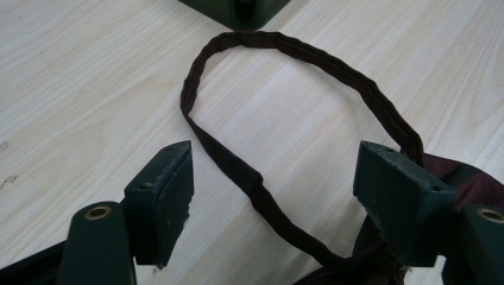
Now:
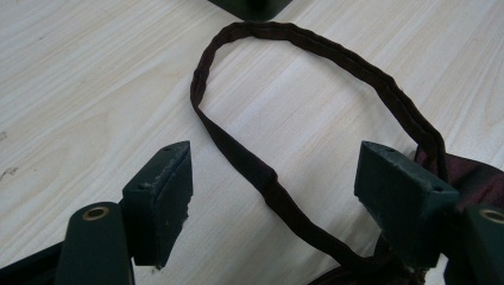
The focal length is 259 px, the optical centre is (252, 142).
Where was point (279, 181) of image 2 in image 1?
[265, 184]
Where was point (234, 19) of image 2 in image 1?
[224, 29]
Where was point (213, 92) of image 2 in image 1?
[203, 99]
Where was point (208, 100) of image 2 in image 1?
[198, 108]
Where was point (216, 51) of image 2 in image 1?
[207, 61]
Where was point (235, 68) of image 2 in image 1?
[225, 76]
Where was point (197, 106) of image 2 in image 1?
[188, 114]
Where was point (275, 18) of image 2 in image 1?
[263, 27]
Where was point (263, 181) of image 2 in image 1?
[250, 184]
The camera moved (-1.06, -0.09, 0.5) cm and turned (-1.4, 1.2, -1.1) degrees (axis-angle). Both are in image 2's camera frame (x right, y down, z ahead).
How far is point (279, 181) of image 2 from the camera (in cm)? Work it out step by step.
Match in image 1: (265, 184)
Lens distortion: small
Corrected for the turn = (265, 184) rotated by (1.4, -1.2, 1.1) degrees = (259, 178)
Shift in x = 259 - 279 = -20 px
Pixels from centre = 259 - 252 = 7 px
Depth = (focal length * move right - pixels from centre * move ahead) / shift = (259 * (-1.06) - 7 * 0.5) / (-20) = (-274.54 - 3.5) / (-20) = -278.04 / (-20) = 13.9 cm
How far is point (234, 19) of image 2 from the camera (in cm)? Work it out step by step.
Match in image 1: (224, 29)
Lens distortion: small
Corrected for the turn = (224, 29) rotated by (1.4, -1.2, 1.1) degrees = (220, 21)
Shift in x = 220 - 234 = -14 px
Pixels from centre = 220 - 252 = -32 px
Depth = (focal length * move right - pixels from centre * move ahead) / shift = (259 * (-1.06) - (-32) * 0.5) / (-14) = (-274.54 - (-16)) / (-14) = -258.54 / (-14) = 18.5 cm
